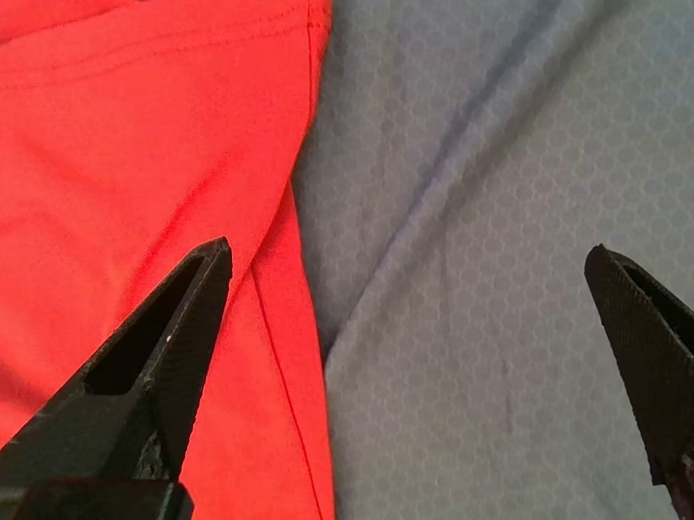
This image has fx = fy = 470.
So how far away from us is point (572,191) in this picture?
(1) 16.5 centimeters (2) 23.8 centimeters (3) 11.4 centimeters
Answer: 1
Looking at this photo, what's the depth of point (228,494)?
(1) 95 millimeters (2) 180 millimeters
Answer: 2
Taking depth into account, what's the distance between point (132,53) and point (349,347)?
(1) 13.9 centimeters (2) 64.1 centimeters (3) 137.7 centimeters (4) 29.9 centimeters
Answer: 1
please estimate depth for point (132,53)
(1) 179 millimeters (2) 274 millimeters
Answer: 1
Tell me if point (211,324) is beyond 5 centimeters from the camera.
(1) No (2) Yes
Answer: 2
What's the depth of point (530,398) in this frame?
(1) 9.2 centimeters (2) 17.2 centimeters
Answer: 2
